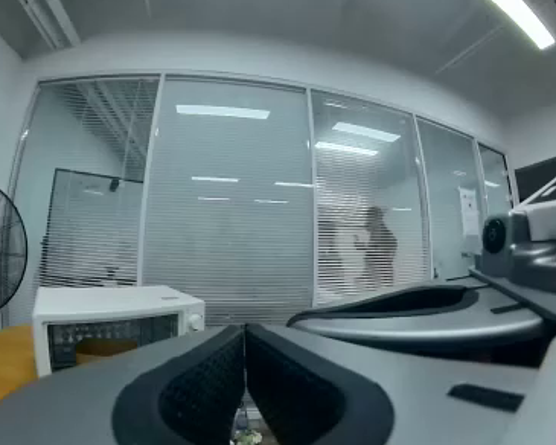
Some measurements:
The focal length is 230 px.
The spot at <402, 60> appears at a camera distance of 6.6 feet.
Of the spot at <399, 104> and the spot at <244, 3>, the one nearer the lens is the spot at <244, 3>.
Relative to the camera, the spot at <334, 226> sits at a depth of 5.1 feet.
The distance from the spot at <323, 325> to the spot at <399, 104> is 7.8 feet.
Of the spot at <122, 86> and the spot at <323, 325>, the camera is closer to the spot at <323, 325>.
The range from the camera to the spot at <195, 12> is 4.6 feet.
